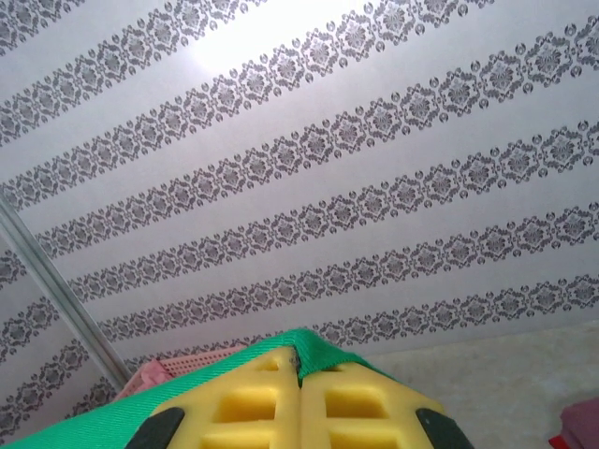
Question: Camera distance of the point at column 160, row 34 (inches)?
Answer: approx. 24.4 in

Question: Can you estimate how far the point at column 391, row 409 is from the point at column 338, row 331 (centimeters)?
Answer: approx. 76.8 cm

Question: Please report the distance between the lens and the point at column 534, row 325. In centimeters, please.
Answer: approx. 68.9 cm

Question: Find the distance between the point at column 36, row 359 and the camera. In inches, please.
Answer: approx. 33.4 in

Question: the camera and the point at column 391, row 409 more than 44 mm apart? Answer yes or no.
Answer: yes

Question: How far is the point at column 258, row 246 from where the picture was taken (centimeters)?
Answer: approx. 75.7 cm

